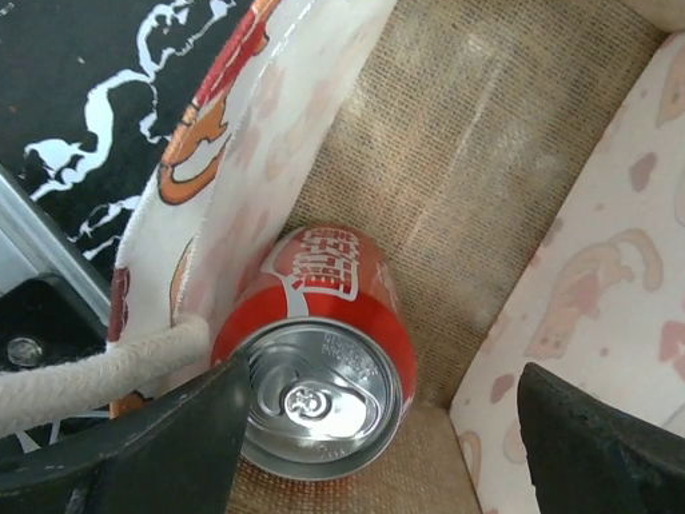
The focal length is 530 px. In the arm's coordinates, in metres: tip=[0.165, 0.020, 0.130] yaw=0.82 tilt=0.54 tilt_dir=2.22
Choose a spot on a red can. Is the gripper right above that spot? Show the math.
Red can: pixel (318, 325)
Spot straight below the gripper: (380, 368)
Gap right in the image ~ -0.017 m
Gap up in the image ~ 0.013 m
Image right, in the arm's axes = (cos(yaw), sin(yaw)) = (cos(0.82), sin(0.82)) = (0.682, 0.731)
Image up, in the arm's axes = (-sin(yaw), cos(yaw)) = (-0.731, 0.682)
Move = gap right * image right + gap up * image up = -0.017 * (0.682, 0.731) + 0.013 * (-0.731, 0.682) = (-0.021, -0.004) m
New position = tip + move = (0.165, 0.020) + (-0.021, -0.004) = (0.144, 0.016) m
Length of the move = sqrt((-0.021)**2 + (-0.004)**2) = 0.021 m
Lined up (within 0.02 m)? 0.021 >= 0.02, so no
